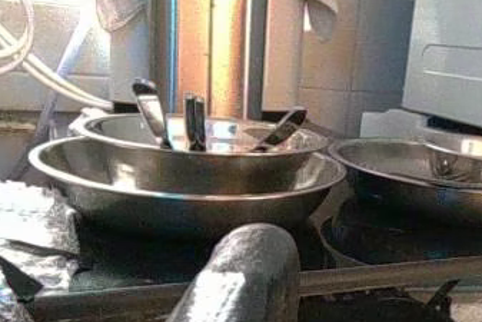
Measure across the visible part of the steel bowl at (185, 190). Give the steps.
Actual size ≈ 13.9 cm
Edges: (53, 182), (322, 200)
Size in pixels = √((322 − 53)² + (200 − 182)²) = 270 px
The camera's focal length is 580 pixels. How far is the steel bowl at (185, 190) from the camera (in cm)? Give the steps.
Distance = focal length × actual size ÷ size in pixels = 580 × 13.9 ÷ 270 = 29.9 cm
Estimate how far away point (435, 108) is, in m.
0.649
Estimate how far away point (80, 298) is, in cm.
23.1
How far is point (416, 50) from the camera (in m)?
0.675
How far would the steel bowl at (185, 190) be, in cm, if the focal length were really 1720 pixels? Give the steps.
Distance = focal length × actual size ÷ size in pixels = 1720 × 13.9 ÷ 270 = 88.5 cm
